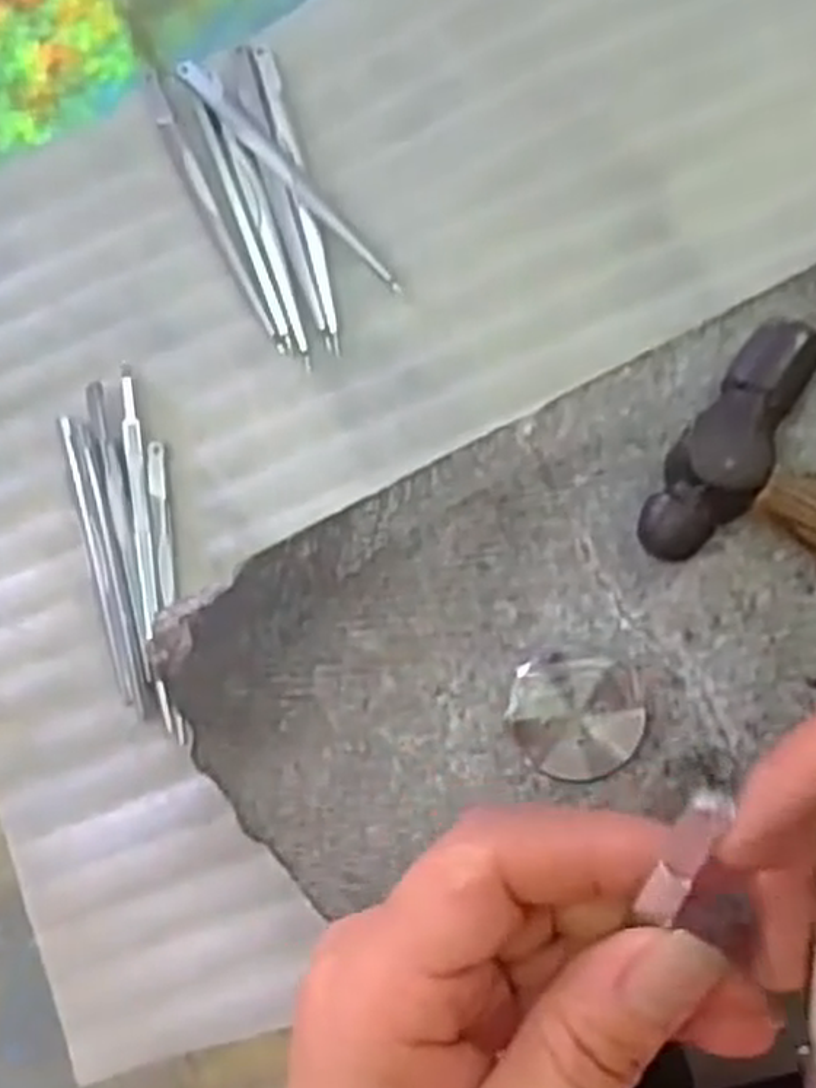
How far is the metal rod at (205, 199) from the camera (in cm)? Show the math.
Edge pixels: (150, 80), (285, 353)
True span ≈ 10.5 cm
Span in the image = √((285 − 150)² + (353 − 80)²) = 305 px
Focal length ≈ 1030 px
Depth = focal length × true span / span in the image = 1030 × 10.5 / 305 = 35.5 cm
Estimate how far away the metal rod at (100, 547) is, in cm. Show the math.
Edge pixels: (71, 415), (132, 706)
True span ≈ 10.3 cm
Span in the image = √((132 − 71)² + (706 − 415)²) = 297 px
Depth = focal length × true span / span in the image = 1030 × 10.3 / 297 = 35.7 cm
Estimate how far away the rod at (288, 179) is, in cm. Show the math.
Edge pixels: (180, 63), (401, 288)
True span ≈ 10.6 cm
Span in the image = √((401 − 180)² + (288 − 63)²) = 315 px
Depth = focal length × true span / span in the image = 1030 × 10.6 / 315 = 34.7 cm
